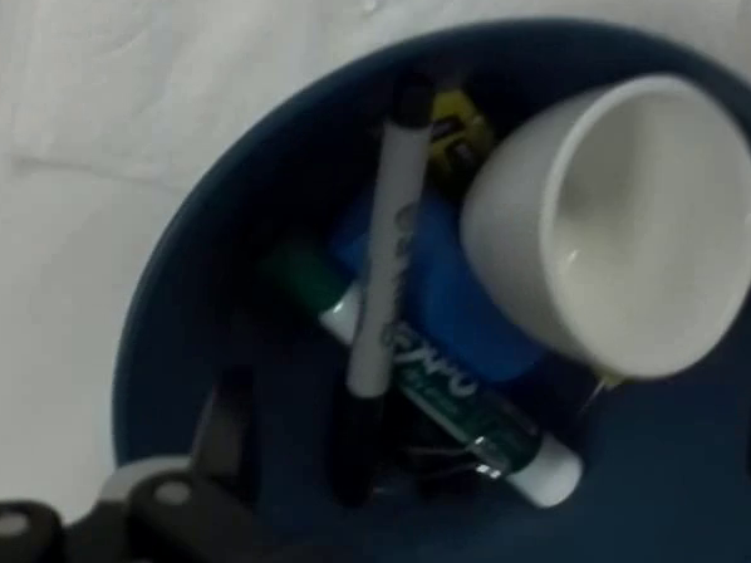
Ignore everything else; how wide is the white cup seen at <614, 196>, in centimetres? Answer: 6.2 centimetres
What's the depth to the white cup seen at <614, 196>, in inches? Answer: The white cup seen at <614, 196> sits about 7.9 inches away.
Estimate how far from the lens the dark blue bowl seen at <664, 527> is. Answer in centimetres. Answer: About 24.7 centimetres.
